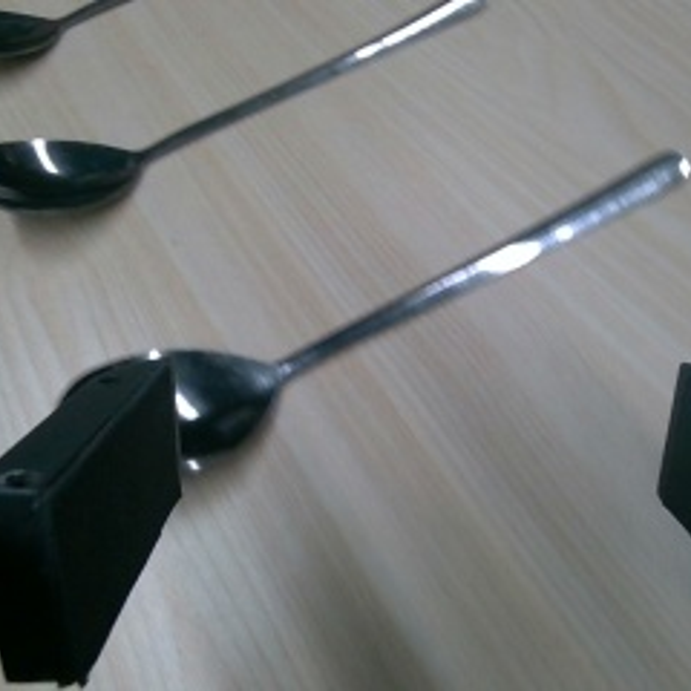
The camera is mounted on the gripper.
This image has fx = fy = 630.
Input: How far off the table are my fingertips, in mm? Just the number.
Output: 45
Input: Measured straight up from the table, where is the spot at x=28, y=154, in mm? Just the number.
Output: 15
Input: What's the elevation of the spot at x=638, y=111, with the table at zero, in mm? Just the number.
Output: 0
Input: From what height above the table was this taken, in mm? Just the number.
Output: 148
